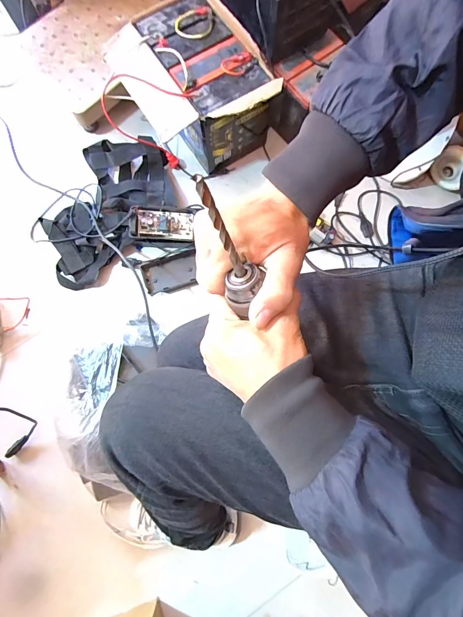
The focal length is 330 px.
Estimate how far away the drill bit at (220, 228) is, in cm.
23.1
